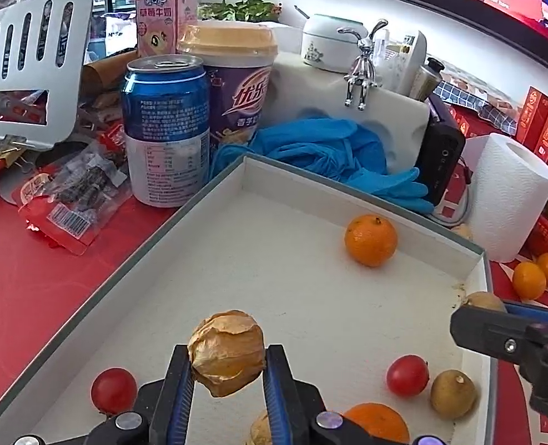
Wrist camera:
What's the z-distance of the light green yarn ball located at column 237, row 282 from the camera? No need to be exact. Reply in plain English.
I can't answer that: there isn't a light green yarn ball in the photo.
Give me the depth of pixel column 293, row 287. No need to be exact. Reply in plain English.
8 inches or so.
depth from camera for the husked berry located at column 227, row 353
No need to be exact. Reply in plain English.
Around 4 inches.
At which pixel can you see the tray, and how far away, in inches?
column 480, row 275, 8 inches
